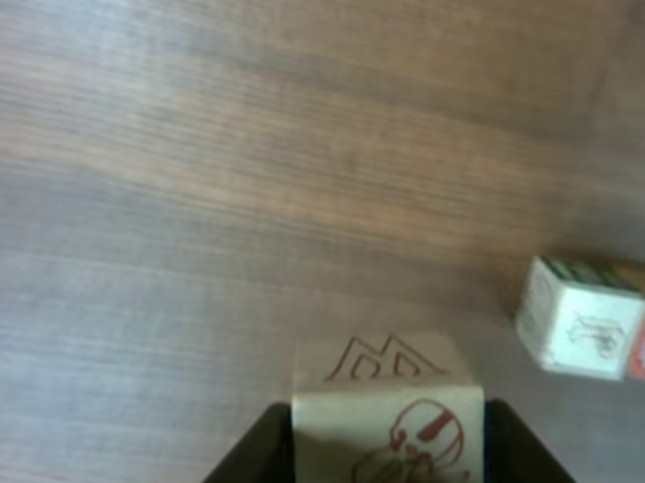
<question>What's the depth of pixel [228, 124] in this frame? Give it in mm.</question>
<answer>192 mm</answer>
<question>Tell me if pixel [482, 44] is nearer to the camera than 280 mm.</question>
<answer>yes</answer>
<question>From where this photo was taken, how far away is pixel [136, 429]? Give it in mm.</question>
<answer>230 mm</answer>
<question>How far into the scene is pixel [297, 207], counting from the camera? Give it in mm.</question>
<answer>199 mm</answer>
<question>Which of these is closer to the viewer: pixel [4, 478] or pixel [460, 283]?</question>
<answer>pixel [460, 283]</answer>
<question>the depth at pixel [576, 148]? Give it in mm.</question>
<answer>185 mm</answer>
